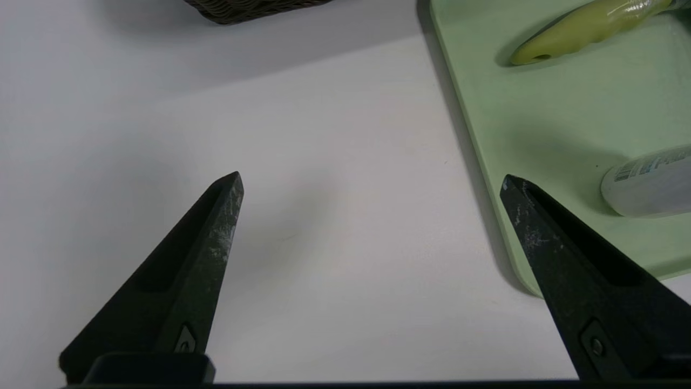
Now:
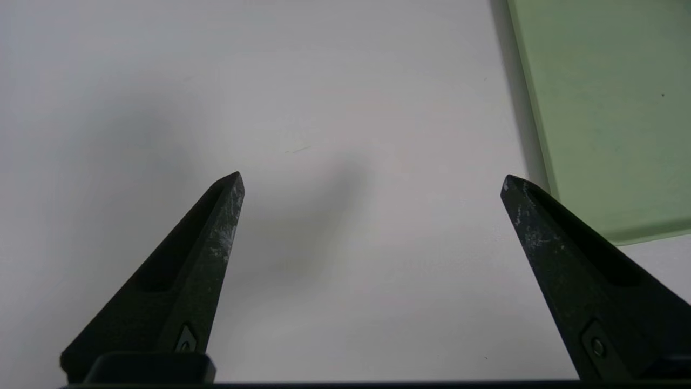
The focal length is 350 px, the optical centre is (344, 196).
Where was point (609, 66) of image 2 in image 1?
[549, 142]
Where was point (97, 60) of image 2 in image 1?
[105, 170]
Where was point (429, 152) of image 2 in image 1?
[401, 230]
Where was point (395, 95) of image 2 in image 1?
[368, 182]
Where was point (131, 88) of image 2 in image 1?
[135, 192]
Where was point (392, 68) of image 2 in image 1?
[363, 159]
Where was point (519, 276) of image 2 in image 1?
[490, 336]
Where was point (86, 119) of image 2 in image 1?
[97, 223]
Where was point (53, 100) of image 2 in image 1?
[67, 208]
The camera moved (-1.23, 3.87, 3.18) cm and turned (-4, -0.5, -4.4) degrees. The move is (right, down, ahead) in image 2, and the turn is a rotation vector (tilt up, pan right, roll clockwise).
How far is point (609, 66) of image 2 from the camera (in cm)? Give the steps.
Same point in image 1: (549, 142)
Lens distortion: small
Corrected for the turn = (549, 142) rotated by (4, 0.5, 4.4) degrees = (560, 133)
Disparity in y = 133 - 66 = 67 px
Pixels from centre = 133 - 196 = -63 px
Depth = (focal length * move down - pixels from centre * move ahead) / disparity = (350 * 3.87 - (-63) * 3.18) / 67 = (1354.5 - (-200.34)) / 67 = 1554.84 / 67 = 23.2 cm
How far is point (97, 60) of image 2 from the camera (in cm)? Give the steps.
Same point in image 1: (105, 170)
Lens distortion: small
Corrected for the turn = (105, 170) rotated by (4, 0.5, 4.4) degrees = (111, 127)
Disparity in y = 127 - 60 = 67 px
Pixels from centre = 127 - 196 = -69 px
Depth = (focal length * move down - pixels from centre * move ahead) / disparity = (350 * 3.87 - (-69) * 3.18) / 67 = (1354.5 - (-219.42)) / 67 = 1573.92 / 67 = 23.5 cm
